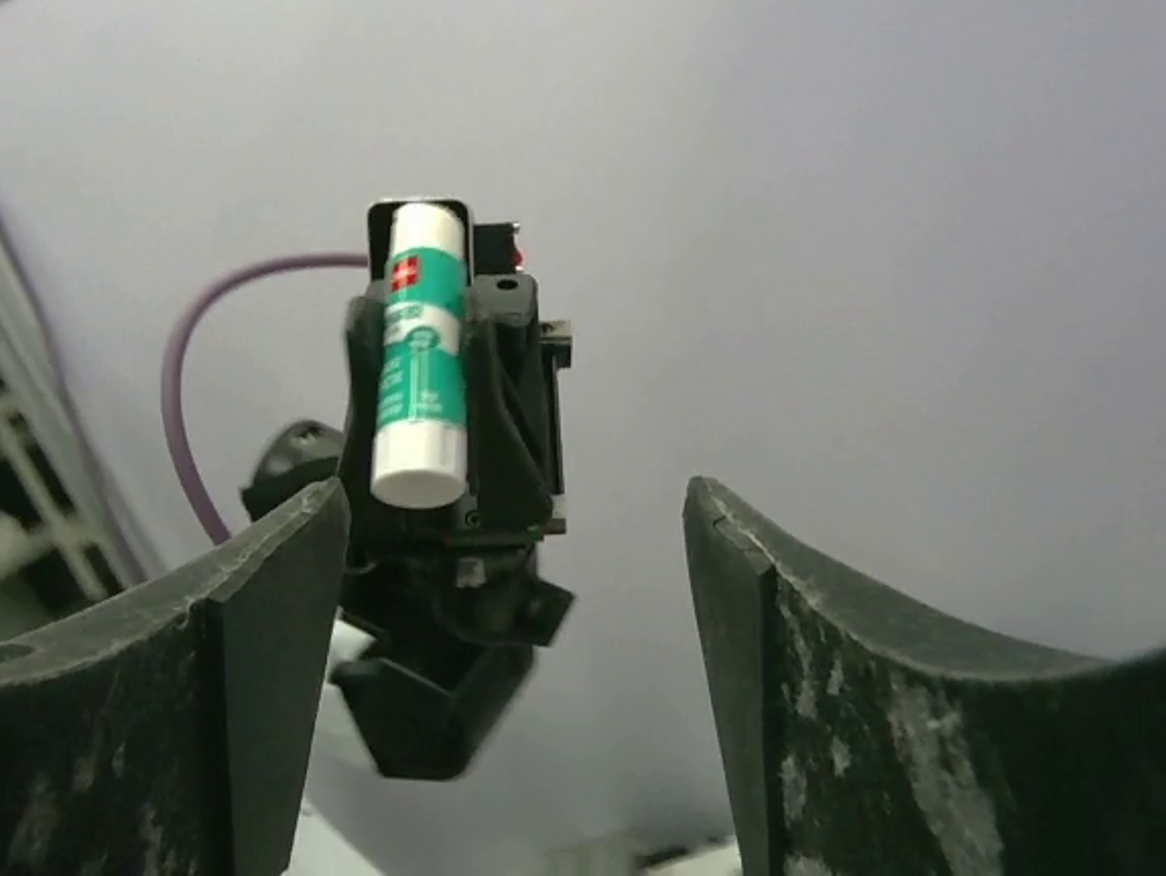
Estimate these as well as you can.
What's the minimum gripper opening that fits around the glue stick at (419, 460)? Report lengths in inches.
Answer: 0.6 inches.
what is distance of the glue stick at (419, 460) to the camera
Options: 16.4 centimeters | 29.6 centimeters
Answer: 16.4 centimeters
